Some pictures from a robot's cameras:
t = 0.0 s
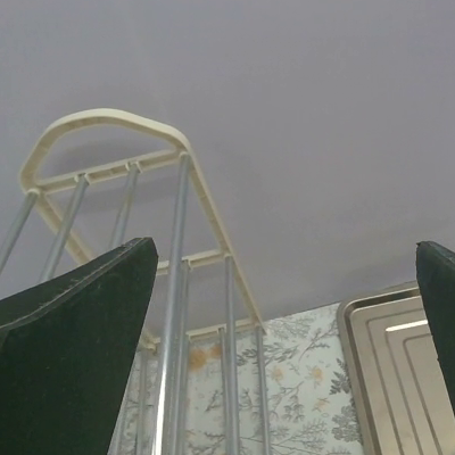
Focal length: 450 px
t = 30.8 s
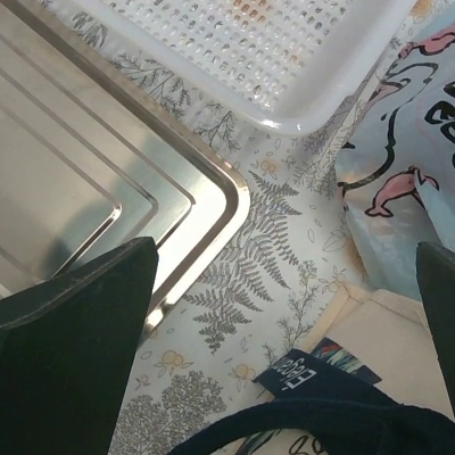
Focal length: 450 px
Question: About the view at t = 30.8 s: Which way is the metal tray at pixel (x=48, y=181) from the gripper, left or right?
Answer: Left

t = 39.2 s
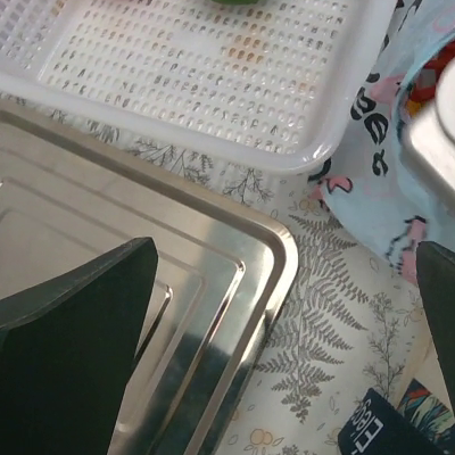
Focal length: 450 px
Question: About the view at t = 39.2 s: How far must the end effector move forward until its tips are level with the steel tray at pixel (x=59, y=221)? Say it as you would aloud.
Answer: Fifteen centimetres

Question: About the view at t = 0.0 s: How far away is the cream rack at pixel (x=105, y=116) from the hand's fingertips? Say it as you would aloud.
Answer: Thirty-four centimetres

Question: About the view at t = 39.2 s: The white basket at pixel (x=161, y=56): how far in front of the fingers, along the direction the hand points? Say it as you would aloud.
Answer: Thirty centimetres

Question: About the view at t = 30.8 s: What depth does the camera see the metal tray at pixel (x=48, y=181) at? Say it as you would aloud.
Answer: Thirty-seven centimetres

